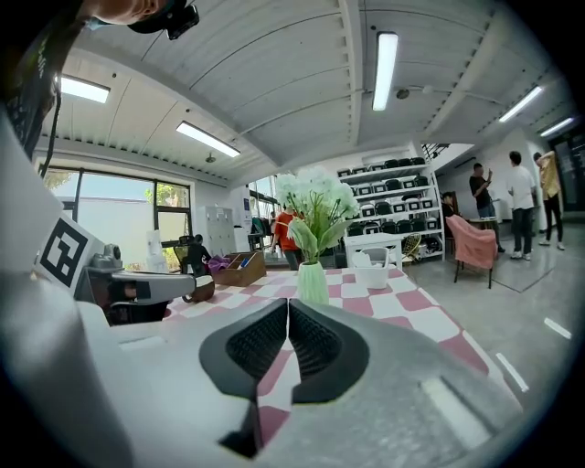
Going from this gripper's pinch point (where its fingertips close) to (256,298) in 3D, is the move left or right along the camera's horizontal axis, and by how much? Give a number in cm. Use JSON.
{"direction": "left", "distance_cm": 9.4}

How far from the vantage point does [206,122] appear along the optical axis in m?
1.679

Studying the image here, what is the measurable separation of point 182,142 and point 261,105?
1634 millimetres

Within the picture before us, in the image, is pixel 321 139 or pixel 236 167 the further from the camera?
pixel 236 167

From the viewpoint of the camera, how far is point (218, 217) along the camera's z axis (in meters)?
3.235

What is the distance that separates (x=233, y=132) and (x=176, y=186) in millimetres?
2261

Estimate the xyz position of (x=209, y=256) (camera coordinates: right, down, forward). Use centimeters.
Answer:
(-151.6, 49.0, 236.9)

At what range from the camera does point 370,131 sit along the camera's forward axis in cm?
236.7

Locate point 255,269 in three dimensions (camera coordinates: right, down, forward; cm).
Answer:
(-14.5, 16.2, 55.6)

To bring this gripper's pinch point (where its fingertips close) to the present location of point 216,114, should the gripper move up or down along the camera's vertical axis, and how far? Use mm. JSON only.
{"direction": "up", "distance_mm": 1709}

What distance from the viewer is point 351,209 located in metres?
0.246

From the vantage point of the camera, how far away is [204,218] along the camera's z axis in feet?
9.568

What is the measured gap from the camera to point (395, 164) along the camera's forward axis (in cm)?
219.4

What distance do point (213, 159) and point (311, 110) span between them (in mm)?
1944

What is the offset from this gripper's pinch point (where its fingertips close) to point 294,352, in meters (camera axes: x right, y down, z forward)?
(0.014, 0.134, 0.064)

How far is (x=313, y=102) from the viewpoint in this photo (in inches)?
66.37

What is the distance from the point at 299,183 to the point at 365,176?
9.311ft

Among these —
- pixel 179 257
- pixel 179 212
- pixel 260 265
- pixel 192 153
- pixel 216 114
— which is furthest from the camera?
pixel 179 212

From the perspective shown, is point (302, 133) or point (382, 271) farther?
point (302, 133)

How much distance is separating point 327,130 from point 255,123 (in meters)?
1.438

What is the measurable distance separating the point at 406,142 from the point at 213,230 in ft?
16.417

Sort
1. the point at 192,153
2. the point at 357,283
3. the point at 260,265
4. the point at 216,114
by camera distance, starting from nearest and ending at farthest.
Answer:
the point at 357,283 → the point at 260,265 → the point at 216,114 → the point at 192,153

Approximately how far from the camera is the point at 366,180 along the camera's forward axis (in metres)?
2.604

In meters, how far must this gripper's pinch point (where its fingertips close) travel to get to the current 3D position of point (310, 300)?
0.131

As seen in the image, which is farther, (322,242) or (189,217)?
(189,217)

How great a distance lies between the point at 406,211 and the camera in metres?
2.130

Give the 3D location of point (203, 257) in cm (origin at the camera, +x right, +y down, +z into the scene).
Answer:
(-159.6, 49.4, 227.4)
